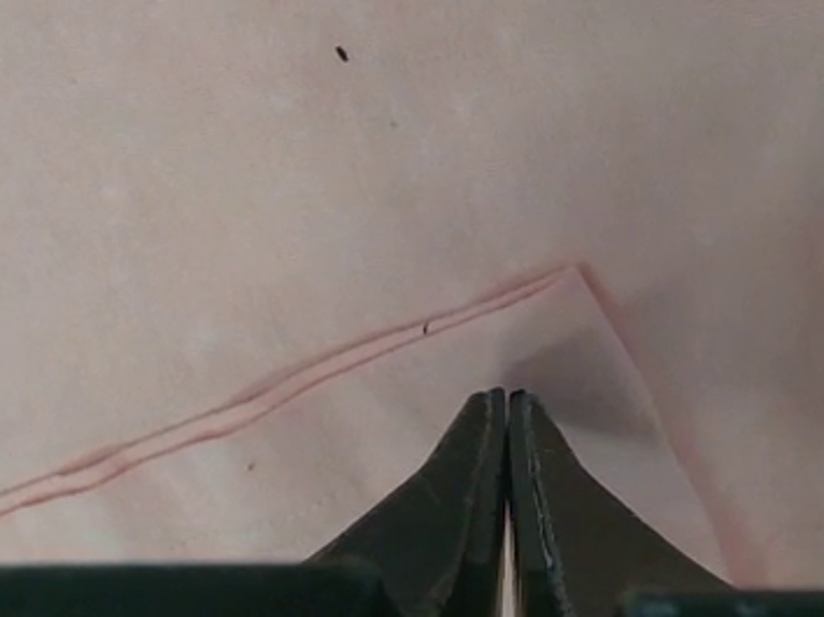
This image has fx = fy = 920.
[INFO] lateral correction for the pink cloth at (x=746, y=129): right
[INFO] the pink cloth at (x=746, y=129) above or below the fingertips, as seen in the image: above
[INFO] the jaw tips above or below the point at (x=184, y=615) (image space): above
